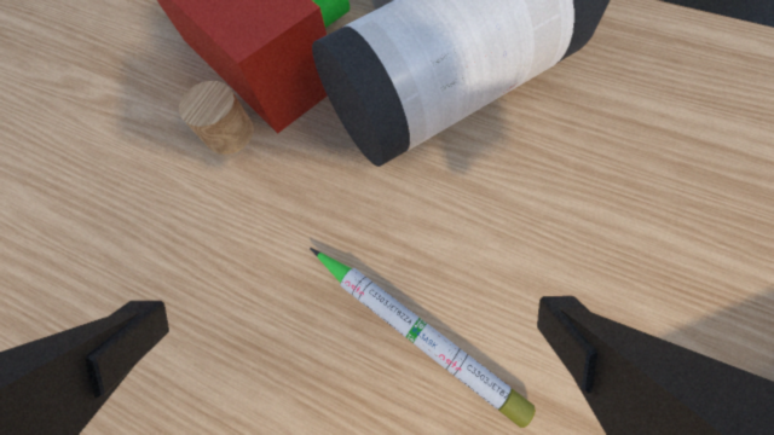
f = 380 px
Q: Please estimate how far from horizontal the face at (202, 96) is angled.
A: About 0 deg.
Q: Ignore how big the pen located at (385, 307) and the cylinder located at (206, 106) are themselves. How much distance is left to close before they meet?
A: About 7.6 cm.
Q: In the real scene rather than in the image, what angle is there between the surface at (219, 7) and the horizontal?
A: About 0 deg.
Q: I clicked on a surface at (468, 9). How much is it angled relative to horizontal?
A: About 16 deg.
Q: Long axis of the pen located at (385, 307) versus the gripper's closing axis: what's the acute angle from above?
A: About 38 deg.
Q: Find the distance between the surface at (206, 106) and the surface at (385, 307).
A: About 13.6 cm.
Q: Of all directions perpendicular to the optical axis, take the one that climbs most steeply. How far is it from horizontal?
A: About 22 deg.
